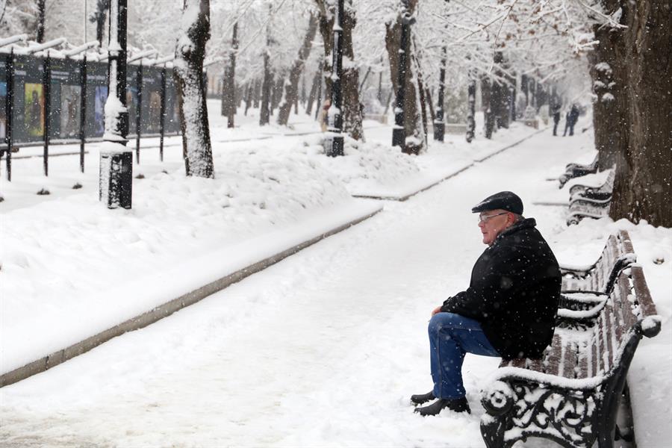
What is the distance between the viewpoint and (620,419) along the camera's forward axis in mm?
5062

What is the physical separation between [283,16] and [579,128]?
29.8 meters

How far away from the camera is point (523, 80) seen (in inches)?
2613

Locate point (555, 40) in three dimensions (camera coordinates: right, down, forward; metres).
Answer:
(8.52, -7.10, 29.23)

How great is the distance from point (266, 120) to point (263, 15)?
23.3 ft

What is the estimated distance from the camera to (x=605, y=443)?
13.6ft

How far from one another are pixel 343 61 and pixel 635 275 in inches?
657

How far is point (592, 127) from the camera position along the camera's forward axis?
4697cm

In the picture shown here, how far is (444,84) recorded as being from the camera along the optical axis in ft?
103

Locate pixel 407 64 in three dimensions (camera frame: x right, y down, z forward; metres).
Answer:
(2.35, -5.26, 24.88)

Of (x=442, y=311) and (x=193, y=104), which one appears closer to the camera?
(x=442, y=311)

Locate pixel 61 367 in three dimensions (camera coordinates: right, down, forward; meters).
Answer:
(-2.18, 1.14, 5.98)

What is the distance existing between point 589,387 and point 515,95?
61.5 meters

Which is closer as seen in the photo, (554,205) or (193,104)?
(193,104)

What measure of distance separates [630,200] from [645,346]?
5.06 metres

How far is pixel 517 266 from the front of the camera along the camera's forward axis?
462 cm

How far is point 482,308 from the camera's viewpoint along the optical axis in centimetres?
474

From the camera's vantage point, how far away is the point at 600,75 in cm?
1791

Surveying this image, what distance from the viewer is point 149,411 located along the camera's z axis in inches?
205

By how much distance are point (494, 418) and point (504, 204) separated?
1.37 metres

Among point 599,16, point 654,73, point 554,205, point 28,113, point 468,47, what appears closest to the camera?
point 654,73

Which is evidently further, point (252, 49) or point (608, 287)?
point (252, 49)

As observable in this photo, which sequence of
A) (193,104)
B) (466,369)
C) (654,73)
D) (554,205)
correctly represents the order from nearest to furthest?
(466,369) → (654,73) → (193,104) → (554,205)
